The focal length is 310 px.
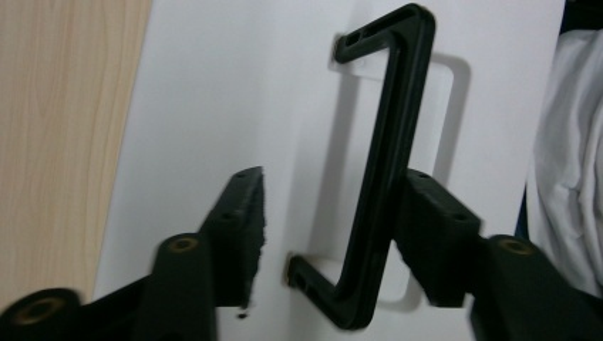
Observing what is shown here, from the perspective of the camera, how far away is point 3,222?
0.292m

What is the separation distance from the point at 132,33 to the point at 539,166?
0.418m

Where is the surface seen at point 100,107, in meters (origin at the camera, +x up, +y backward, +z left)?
(0.059, -0.286, 0.188)

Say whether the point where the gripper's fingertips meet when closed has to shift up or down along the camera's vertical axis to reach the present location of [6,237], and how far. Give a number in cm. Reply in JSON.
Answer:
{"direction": "down", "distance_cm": 5.7}

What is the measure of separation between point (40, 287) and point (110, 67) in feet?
0.719

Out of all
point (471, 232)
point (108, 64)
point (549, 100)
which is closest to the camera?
point (471, 232)

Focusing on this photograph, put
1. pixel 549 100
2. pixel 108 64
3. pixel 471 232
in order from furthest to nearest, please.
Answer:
pixel 549 100 → pixel 108 64 → pixel 471 232

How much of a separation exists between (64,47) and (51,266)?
20.7 cm

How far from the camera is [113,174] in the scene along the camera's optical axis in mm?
287

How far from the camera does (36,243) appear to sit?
0.291 meters

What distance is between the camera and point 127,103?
28.6 cm

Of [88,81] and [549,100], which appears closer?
[88,81]

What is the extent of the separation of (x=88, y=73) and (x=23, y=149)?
9.6cm

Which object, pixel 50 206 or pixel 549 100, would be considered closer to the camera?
pixel 50 206

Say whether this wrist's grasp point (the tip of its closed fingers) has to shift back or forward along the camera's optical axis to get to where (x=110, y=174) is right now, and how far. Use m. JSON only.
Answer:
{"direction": "forward", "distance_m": 0.174}

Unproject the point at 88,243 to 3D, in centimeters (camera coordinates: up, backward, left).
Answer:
(-6.9, -28.8, 20.0)

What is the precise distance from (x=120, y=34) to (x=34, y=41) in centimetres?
8.2

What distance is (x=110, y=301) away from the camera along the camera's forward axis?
0.217 feet

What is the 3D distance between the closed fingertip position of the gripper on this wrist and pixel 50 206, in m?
0.305

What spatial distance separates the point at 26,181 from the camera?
11.43 inches

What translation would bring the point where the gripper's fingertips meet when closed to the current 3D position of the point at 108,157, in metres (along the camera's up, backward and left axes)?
(0.020, -0.174, 0.190)

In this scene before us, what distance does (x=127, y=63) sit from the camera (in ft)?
0.935

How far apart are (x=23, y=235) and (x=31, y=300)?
317 millimetres

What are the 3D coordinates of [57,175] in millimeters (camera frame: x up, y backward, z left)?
(-4, -289, 231)

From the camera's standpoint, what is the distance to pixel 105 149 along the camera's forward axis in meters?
0.287

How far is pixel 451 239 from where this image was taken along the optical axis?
6.8 cm
